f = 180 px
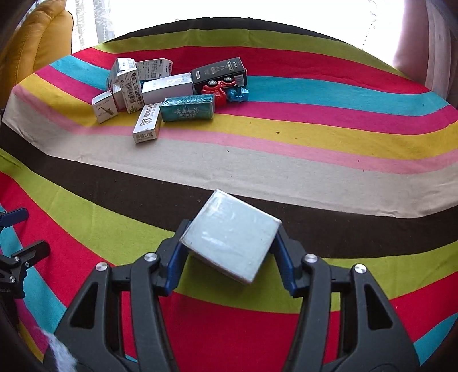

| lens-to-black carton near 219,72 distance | 0.225 meters |
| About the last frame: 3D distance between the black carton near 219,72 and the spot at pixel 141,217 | 0.220 meters |
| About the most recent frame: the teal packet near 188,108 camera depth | 0.208 meters |
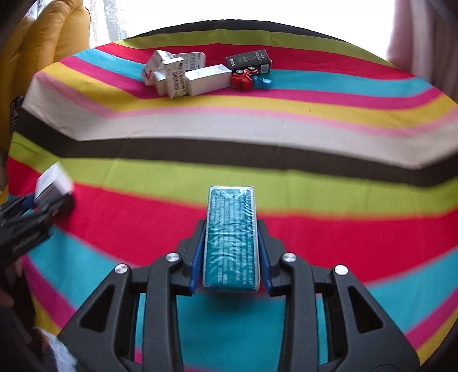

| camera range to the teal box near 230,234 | 0.096 meters |
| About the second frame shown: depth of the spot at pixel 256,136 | 0.192 meters |
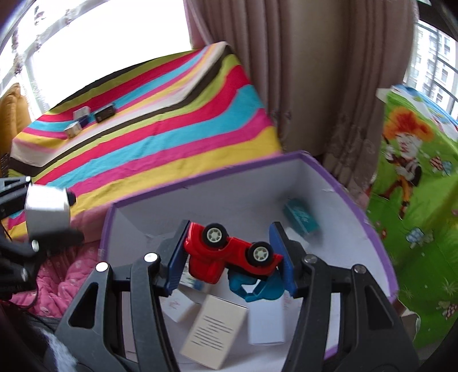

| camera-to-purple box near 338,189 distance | 0.197 meters |
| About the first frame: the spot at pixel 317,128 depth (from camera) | 0.199 meters |
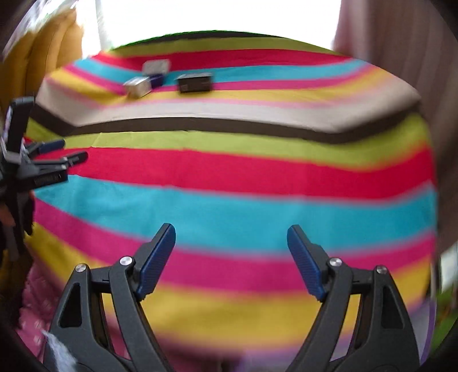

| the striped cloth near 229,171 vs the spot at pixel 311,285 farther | the striped cloth near 229,171 |
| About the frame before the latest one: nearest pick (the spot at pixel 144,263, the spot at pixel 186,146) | the spot at pixel 144,263 |
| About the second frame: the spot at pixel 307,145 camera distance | 0.182 meters |
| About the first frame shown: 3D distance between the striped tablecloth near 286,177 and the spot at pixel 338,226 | 0.064 meters |
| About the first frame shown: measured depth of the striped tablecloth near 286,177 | 0.155 meters |
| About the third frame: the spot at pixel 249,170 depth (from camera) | 0.233 meters |
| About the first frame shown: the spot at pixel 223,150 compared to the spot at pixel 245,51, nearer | the spot at pixel 223,150 |
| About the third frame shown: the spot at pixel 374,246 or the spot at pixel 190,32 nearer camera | the spot at pixel 374,246 |
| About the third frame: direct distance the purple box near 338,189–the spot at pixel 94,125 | 0.699 meters |
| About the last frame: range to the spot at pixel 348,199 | 0.180 meters |
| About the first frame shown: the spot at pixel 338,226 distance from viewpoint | 0.122 meters |
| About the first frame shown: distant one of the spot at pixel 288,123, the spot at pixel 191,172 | the spot at pixel 288,123 |
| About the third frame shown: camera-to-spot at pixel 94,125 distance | 0.458 meters |
